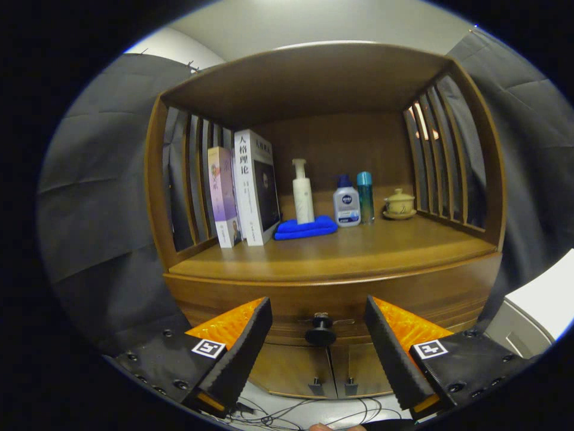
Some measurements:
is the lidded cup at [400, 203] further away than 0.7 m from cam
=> no
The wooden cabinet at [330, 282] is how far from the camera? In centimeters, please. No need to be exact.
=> Looks like 21 cm.
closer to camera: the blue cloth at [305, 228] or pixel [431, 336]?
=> Pixel [431, 336].
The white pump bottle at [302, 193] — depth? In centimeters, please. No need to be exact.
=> Around 46 cm.
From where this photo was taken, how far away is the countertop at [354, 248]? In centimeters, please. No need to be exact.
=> Its depth is about 29 cm.
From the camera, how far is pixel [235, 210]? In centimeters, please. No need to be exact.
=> About 42 cm from the camera.
